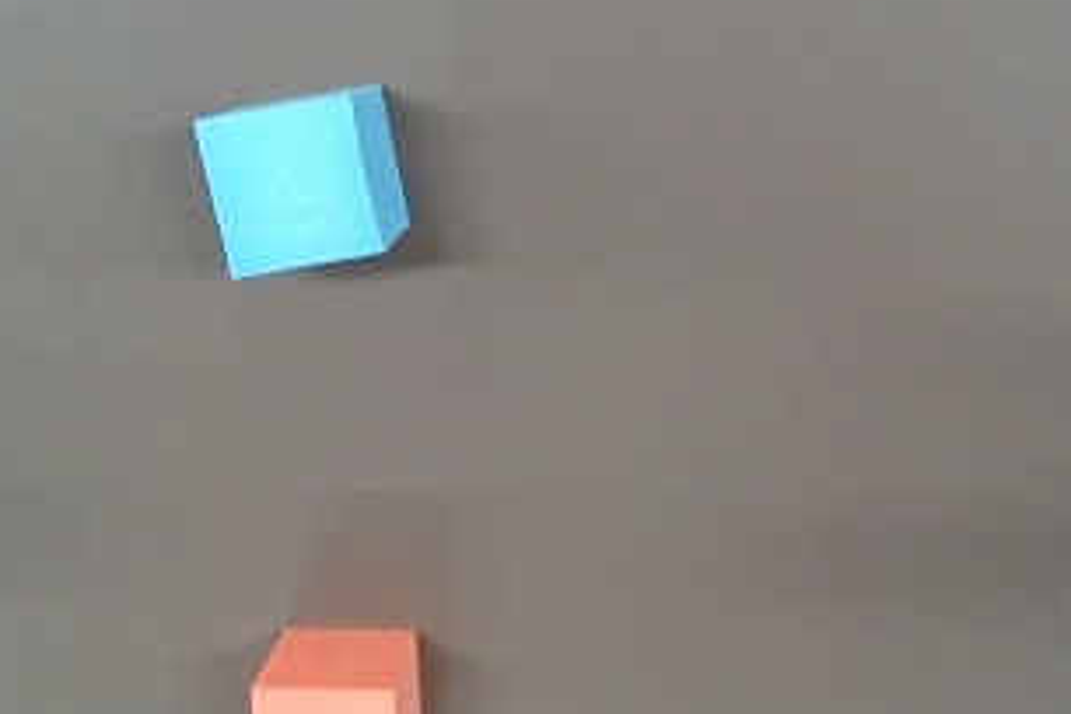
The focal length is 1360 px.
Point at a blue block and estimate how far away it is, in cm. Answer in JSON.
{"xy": [306, 187], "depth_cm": 50.3}
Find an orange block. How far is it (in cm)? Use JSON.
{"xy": [337, 687], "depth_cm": 56.4}
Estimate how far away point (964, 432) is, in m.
0.590
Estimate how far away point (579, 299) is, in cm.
57.6
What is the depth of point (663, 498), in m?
0.599
